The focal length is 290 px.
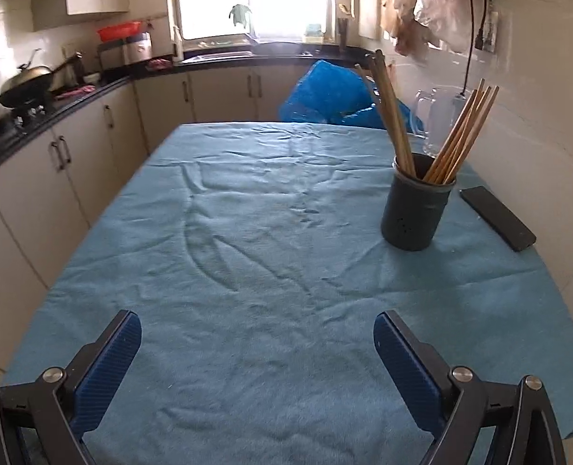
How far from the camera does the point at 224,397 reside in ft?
0.654

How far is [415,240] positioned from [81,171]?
4.217 ft

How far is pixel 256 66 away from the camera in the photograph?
4.474ft

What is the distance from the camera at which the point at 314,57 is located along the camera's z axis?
4.402 feet

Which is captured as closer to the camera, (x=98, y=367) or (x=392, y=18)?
(x=98, y=367)

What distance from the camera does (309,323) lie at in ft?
0.860

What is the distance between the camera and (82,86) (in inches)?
47.01

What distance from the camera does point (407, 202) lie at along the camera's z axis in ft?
1.012

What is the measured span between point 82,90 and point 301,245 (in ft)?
4.615

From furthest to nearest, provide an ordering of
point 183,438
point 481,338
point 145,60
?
point 145,60 > point 481,338 > point 183,438

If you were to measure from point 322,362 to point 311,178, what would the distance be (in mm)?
314

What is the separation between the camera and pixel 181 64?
1395 millimetres

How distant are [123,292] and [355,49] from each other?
6.639 ft

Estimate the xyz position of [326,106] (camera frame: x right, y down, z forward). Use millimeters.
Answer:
(139, -415, 884)

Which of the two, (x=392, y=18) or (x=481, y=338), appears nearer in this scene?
(x=481, y=338)

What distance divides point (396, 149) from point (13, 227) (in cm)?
107.7

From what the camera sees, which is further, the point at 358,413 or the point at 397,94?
the point at 397,94

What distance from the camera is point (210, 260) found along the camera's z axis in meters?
0.320

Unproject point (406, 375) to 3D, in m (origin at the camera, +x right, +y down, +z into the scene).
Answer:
(0.041, 0.048, 0.083)

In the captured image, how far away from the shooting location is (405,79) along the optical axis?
1.081 meters

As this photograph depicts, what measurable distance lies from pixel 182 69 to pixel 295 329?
1588 millimetres

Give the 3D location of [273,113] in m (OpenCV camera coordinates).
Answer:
(-0.066, -0.675, 1.539)

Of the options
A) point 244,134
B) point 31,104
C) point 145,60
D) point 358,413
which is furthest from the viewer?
point 145,60
